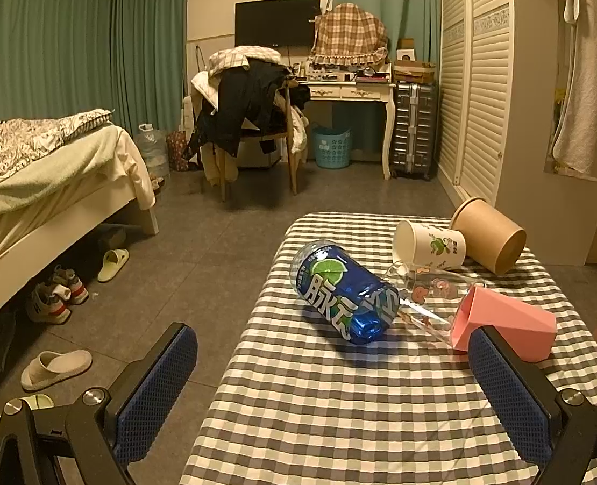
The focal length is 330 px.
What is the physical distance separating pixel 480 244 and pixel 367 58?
2336mm

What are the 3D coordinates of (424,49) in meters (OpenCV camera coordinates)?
(0.990, -1.570, 2.214)

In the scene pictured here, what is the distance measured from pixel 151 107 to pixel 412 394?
3.604 metres

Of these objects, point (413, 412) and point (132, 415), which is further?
point (413, 412)

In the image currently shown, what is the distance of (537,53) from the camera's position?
856 mm

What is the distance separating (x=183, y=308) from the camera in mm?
1163

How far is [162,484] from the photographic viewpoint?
581mm

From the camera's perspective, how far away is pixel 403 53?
222.9cm

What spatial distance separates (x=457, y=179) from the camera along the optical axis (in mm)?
1914

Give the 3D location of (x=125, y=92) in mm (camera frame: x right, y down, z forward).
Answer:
(-1952, -1608, 3018)

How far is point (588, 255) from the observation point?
3.903 ft

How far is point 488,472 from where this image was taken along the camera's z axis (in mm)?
171

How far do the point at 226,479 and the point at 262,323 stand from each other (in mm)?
177

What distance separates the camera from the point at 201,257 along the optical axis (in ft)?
4.876

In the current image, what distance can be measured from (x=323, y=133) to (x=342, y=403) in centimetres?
249.8

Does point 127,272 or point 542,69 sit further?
point 127,272

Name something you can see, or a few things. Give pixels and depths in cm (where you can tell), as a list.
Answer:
- blue cut bottle cup [341,290]: 29.8 cm
- clear glass [425,295]
- pink faceted cup [505,330]
- white printed paper cup [430,245]: 38.0 cm
- checked table [344,429]: 22.9 cm
- wardrobe [484,69]: 134.4 cm

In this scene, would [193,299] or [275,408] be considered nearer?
[275,408]
